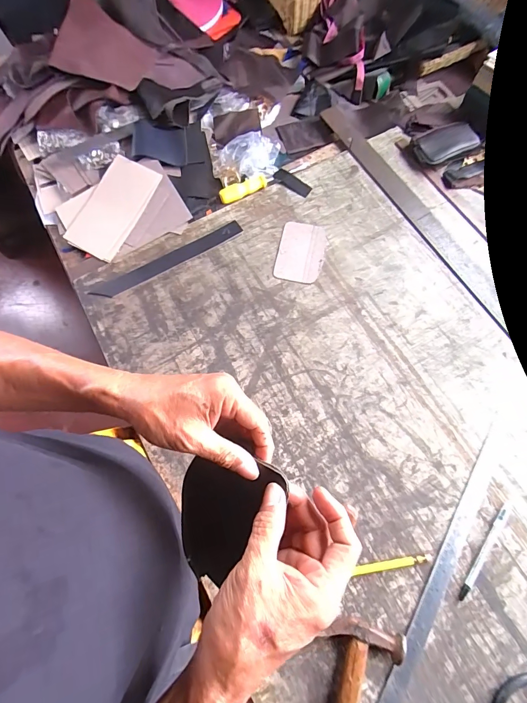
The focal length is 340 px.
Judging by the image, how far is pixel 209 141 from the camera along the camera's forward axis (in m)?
0.750

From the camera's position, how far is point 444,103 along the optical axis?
0.782 m

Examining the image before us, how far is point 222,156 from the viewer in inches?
27.88

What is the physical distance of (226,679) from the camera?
0.660 feet

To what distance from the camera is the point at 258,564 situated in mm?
225

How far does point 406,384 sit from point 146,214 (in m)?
0.589

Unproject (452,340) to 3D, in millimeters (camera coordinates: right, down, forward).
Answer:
(324, -20, 577)

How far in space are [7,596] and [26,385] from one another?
0.521 ft

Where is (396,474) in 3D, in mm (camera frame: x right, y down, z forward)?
(200, 186, 509)

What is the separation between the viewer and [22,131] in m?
0.773

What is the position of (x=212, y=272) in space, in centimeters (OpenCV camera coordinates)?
(-9.5, -14.8, 62.9)

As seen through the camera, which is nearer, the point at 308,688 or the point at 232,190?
the point at 308,688

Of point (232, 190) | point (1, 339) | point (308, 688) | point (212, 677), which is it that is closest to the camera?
point (212, 677)

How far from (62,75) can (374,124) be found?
0.694 meters

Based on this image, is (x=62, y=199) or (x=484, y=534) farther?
(x=62, y=199)

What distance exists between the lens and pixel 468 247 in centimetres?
63.6

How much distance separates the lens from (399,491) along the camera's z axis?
19.77 inches

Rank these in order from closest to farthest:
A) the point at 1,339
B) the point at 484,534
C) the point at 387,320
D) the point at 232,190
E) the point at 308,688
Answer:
the point at 1,339, the point at 308,688, the point at 484,534, the point at 387,320, the point at 232,190

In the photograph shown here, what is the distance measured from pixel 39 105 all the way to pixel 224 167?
46.0 cm

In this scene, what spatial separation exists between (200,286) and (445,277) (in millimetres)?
450

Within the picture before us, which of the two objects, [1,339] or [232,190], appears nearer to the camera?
[1,339]

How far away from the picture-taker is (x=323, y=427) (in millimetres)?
533

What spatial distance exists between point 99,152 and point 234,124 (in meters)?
0.304
